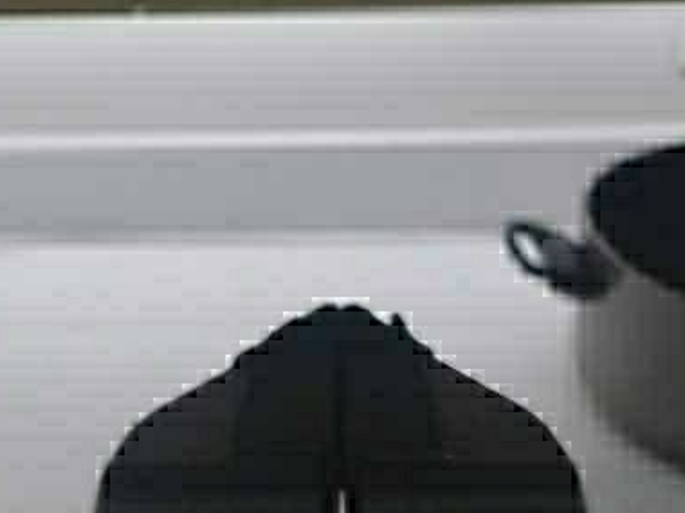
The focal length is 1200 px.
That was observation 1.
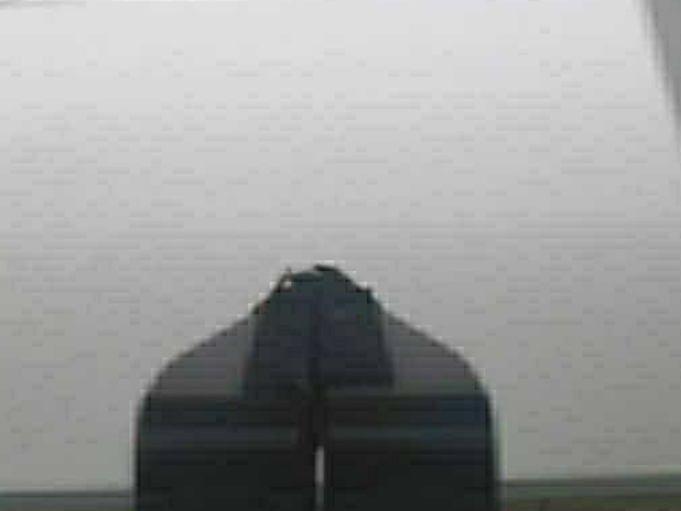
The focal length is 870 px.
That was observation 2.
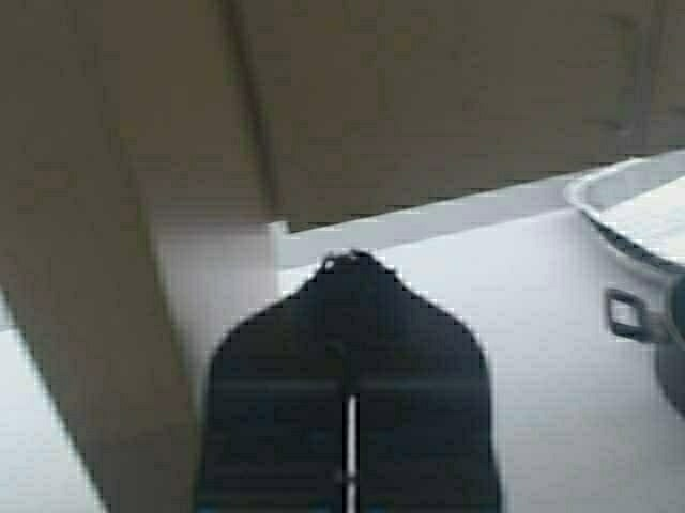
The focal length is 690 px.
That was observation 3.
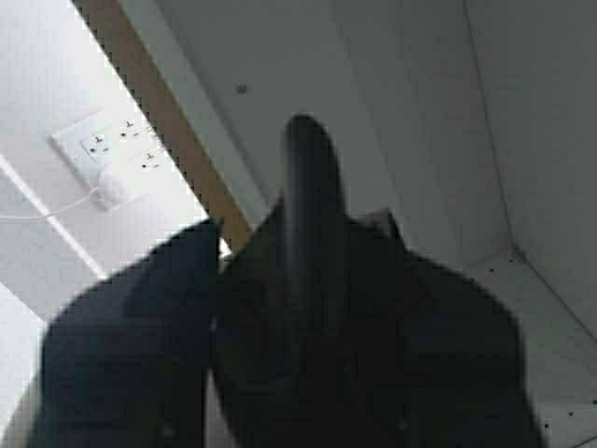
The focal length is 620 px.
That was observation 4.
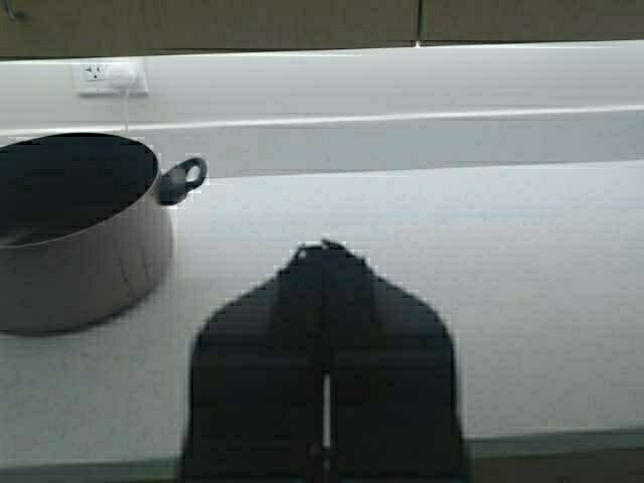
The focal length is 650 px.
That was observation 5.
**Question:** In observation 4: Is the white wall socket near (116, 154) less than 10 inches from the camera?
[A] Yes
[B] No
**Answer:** B

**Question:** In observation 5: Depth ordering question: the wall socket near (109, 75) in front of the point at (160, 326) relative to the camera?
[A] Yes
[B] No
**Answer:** B

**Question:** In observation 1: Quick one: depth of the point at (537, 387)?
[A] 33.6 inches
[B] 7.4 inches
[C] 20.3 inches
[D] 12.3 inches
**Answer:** A

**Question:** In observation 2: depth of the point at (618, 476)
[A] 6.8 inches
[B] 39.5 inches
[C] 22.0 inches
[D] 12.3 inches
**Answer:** C

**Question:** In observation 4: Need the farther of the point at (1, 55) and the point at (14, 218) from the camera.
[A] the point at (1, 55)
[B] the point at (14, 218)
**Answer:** B

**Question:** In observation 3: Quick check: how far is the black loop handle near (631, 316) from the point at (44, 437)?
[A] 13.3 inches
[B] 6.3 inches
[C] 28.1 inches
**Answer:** C

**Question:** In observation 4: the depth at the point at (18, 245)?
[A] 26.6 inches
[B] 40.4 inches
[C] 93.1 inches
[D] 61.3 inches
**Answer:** A

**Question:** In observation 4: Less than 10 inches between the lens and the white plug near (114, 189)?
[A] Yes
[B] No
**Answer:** B

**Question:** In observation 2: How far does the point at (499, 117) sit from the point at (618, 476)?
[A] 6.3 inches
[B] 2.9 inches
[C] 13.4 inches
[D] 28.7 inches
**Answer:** C

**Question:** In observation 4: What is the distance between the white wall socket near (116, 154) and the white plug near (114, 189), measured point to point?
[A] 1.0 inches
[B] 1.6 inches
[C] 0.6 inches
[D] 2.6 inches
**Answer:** B

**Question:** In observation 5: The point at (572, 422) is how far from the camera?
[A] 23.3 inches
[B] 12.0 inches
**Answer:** A

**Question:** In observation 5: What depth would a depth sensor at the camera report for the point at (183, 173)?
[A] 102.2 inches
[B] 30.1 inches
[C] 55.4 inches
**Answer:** B

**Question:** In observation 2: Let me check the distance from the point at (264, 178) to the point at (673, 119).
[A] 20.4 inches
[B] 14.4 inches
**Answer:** B

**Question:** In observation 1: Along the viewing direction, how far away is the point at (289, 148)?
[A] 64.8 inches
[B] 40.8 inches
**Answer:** B

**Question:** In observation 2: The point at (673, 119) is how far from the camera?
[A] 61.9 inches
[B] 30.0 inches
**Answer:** B

